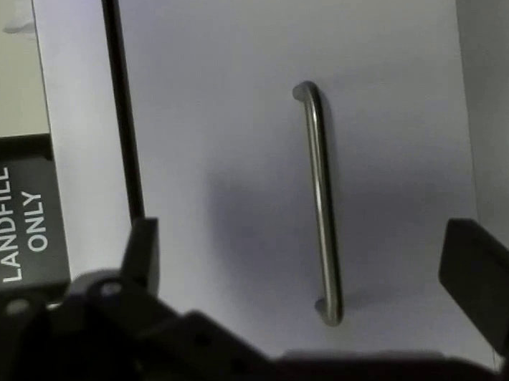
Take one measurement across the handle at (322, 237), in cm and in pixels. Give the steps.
Physical size ~ 11.2 cm
Edge pixels: (306, 81), (332, 326)
Apparent size = sqrt((332 - 306)**2 + (326 - 81)**2) = 246 px
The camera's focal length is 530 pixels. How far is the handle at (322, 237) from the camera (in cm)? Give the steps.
Distance = focal length * physical size / apparent size = 530 * 11.2 / 246 = 24.1 cm
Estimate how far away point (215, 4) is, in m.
0.25
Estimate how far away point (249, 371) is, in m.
0.08
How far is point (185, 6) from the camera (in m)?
0.25
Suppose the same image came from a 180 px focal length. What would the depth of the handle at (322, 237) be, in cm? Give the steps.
Distance = focal length * physical size / apparent size = 180 * 11.2 / 246 = 8.2 cm
